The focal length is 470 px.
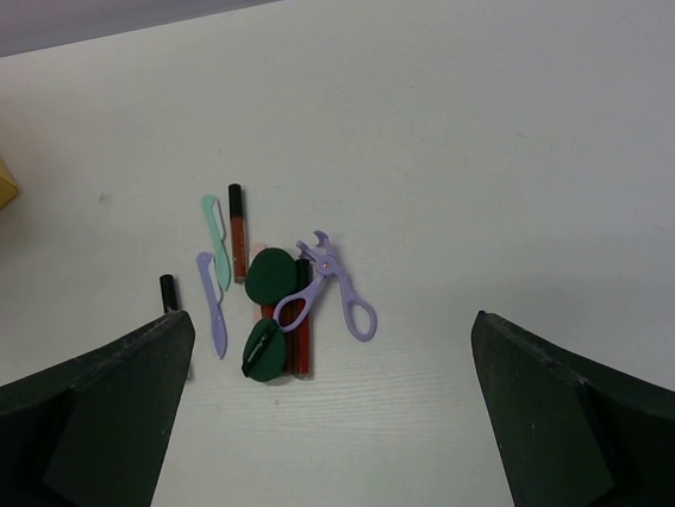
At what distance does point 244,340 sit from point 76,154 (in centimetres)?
32.6

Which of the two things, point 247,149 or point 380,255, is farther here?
point 247,149

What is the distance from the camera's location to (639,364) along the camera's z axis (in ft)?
1.097

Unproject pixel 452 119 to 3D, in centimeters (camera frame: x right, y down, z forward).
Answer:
(11.0, -12.7, 44.8)

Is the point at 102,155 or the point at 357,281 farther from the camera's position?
the point at 102,155

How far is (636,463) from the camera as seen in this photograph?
0.068 meters

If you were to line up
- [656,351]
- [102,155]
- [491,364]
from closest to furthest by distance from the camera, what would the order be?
[491,364] < [656,351] < [102,155]

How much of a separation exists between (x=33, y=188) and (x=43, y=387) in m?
0.551

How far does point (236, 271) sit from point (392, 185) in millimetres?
163

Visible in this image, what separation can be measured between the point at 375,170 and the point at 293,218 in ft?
0.293

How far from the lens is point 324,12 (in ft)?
1.780

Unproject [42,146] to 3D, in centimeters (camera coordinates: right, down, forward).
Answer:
(-35.9, -13.0, 55.9)

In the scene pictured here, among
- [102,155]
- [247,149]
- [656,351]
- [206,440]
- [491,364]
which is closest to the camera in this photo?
[491,364]

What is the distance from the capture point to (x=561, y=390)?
0.296 feet

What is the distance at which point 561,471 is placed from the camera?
3.58 inches

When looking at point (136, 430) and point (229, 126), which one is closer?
point (136, 430)

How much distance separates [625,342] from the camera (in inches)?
13.47

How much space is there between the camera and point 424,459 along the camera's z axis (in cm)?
34.0

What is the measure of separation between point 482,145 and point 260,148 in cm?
22.0

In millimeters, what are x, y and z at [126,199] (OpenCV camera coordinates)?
(-226, -58, 497)

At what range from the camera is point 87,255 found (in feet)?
1.572

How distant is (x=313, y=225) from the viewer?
0.436 metres

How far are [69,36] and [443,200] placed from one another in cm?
57.1
